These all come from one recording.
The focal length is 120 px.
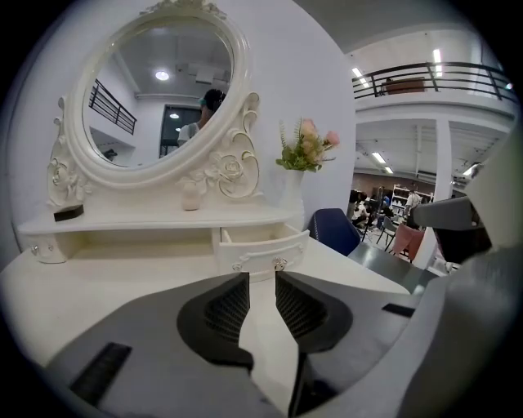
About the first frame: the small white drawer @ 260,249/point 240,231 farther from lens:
point 240,231
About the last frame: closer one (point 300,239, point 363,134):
point 300,239
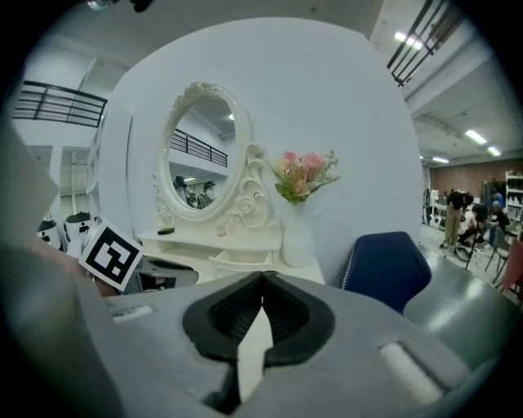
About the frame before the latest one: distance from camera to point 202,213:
24.1 cm
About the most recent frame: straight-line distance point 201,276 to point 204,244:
10.4 cm
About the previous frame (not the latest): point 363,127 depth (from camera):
214.0 cm
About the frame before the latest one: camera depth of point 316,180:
53.1 cm
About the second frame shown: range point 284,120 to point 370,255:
60.3 cm
